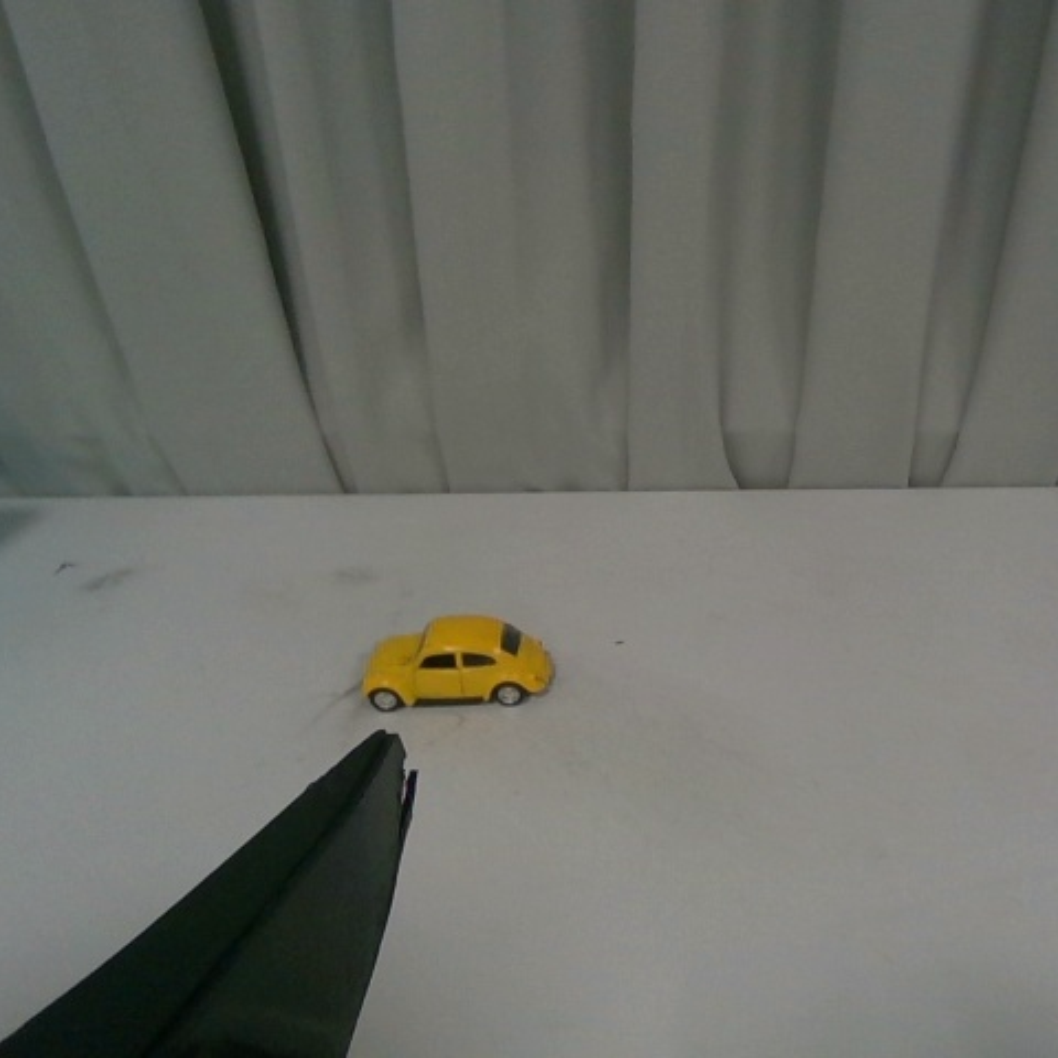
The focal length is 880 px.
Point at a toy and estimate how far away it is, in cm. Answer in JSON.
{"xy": [463, 660], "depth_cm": 46.6}
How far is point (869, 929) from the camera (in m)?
0.374
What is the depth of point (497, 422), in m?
0.638
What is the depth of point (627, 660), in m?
0.528
